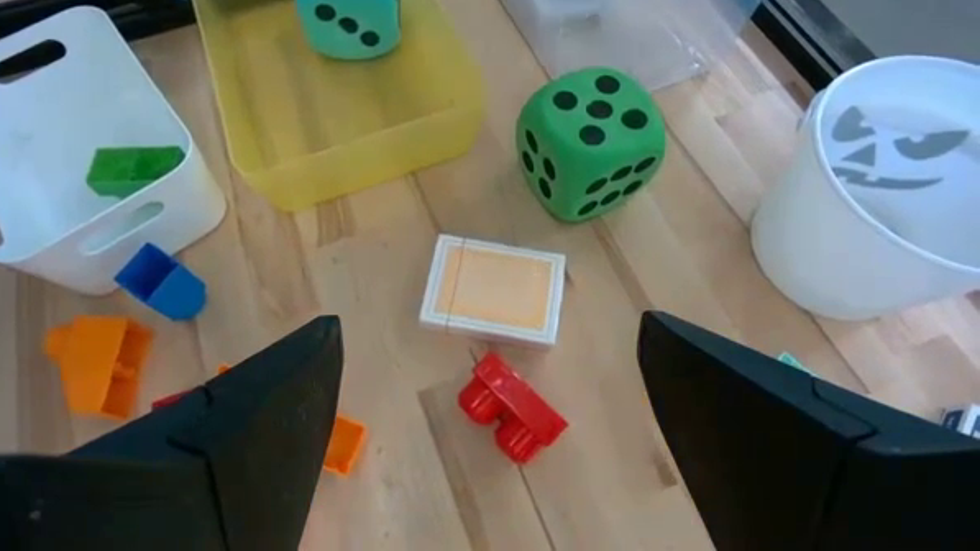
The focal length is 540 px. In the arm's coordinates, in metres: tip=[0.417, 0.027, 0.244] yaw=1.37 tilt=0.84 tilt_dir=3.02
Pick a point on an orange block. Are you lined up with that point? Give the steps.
Orange block: at (96, 346)
Spot straight below the gripper: (506, 469)
Gap right in the image ≈ -0.260 m
Gap up in the image ≈ 0.069 m
Image right, in the arm's axes = (cos(yaw), sin(yaw)) = (cos(1.37), sin(1.37)) = (0.199, 0.980)
Image up, in the arm's axes = (-sin(yaw), cos(yaw)) = (-0.980, 0.199)
Move = gap right · image right + gap up · image up = -0.260 · (0.199, 0.980) + 0.069 · (-0.980, 0.199) = (-0.119, -0.241) m
New position = tip + move = (0.417, 0.027) + (-0.119, -0.241) = (0.298, -0.214) m
Distance to move = √((-0.119)² + (-0.241)²) = 0.269 m
Lined up (within 0.02 m)? 0.269 ≥ 0.02, so no
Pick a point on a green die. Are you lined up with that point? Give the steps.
Green die: at (591, 135)
Spot straight below the gripper: (506, 469)
Gap right in the image ≈ 0.063 m
Gap up in the image ≈ 0.191 m
Image right, in the arm's axes = (cos(yaw), sin(yaw)) = (cos(1.37), sin(1.37)) = (0.199, 0.980)
Image up, in the arm's axes = (-sin(yaw), cos(yaw)) = (-0.980, 0.199)
Move = gap right · image right + gap up · image up = 0.063 · (0.199, 0.980) + 0.191 · (-0.980, 0.199) = (-0.175, 0.100) m
New position = tip + move = (0.417, 0.027) + (-0.175, 0.100) = (0.242, 0.127) m
Distance to move = √((-0.175)² + 0.100²) = 0.202 m
Lined up (within 0.02 m)? 0.202 ≥ 0.02, so no
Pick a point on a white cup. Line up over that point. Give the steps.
White cup: at (865, 230)
Spot straight below the gripper: (506, 469)
Gap right in the image ≈ 0.193 m
Gap up in the image ≈ 0.105 m
Image right, in the arm's axes = (cos(yaw), sin(yaw)) = (cos(1.37), sin(1.37)) = (0.199, 0.980)
Image up, in the arm's axes = (-sin(yaw), cos(yaw)) = (-0.980, 0.199)
Move = gap right · image right + gap up · image up = 0.193 · (0.199, 0.980) + 0.105 · (-0.980, 0.199) = (-0.064, 0.210) m
New position = tip + move = (0.417, 0.027) + (-0.064, 0.210) = (0.353, 0.237) m
Distance to move = √((-0.064)² + 0.210²) = 0.220 m
Lined up before the move (within 0.02 m)? 0.220 ≥ 0.02, so no
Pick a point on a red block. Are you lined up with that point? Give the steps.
Red block: at (499, 397)
Spot straight below the gripper: (506, 469)
Gap right in the image ≈ -0.002 m
Gap up in the image ≈ 0.037 m
Image right, in the arm's axes = (cos(yaw), sin(yaw)) = (cos(1.37), sin(1.37)) = (0.199, 0.980)
Image up, in the arm's axes = (-sin(yaw), cos(yaw)) = (-0.980, 0.199)
Move = gap right · image right + gap up · image up = -0.002 · (0.199, 0.980) + 0.037 · (-0.980, 0.199) = (-0.037, 0.005) m
New position = tip + move = (0.417, 0.027) + (-0.037, 0.005) = (0.380, 0.032) m
Distance to move = √((-0.037)² + 0.005²) = 0.037 m
Lined up (within 0.02 m)? 0.037 ≥ 0.02, so no
